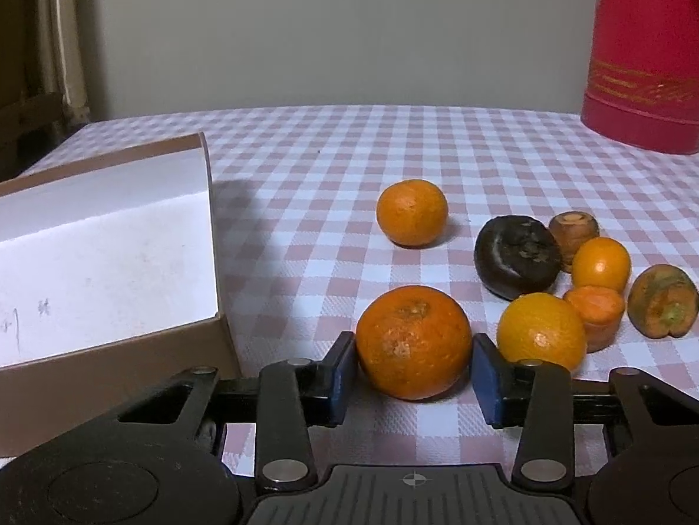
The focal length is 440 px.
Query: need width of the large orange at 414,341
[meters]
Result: About 0.037 meters, judging by the image.
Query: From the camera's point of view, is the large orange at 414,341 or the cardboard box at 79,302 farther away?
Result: The cardboard box, by depth.
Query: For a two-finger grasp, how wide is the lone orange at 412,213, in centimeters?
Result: I'd put it at 3.9 centimeters.
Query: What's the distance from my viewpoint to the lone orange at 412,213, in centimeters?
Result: I'd estimate 23.0 centimeters.
